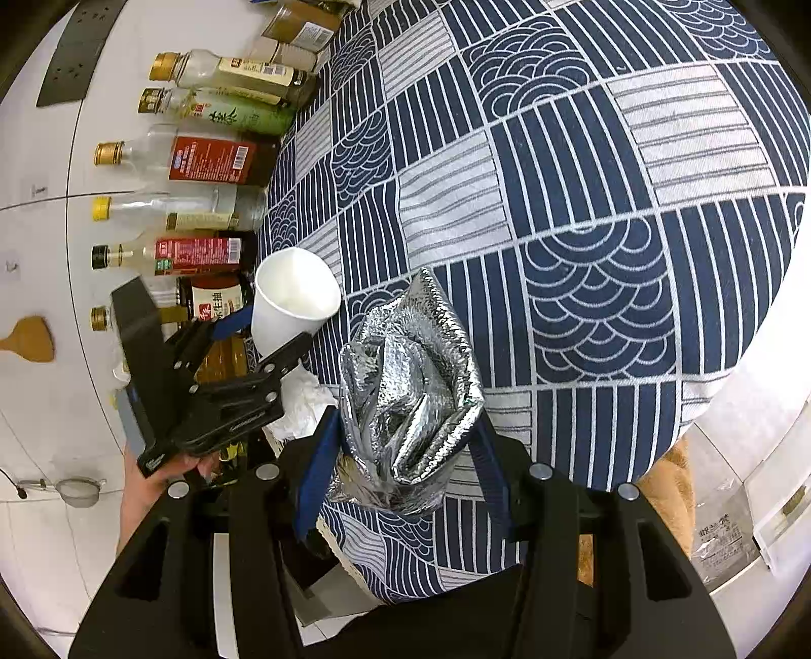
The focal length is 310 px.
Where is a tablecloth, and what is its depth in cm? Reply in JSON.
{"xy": [582, 202], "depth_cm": 11.8}
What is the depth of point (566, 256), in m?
0.128
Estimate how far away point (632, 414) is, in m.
0.110
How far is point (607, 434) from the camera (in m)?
0.119
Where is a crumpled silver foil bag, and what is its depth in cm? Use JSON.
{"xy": [410, 400], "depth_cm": 9.7}
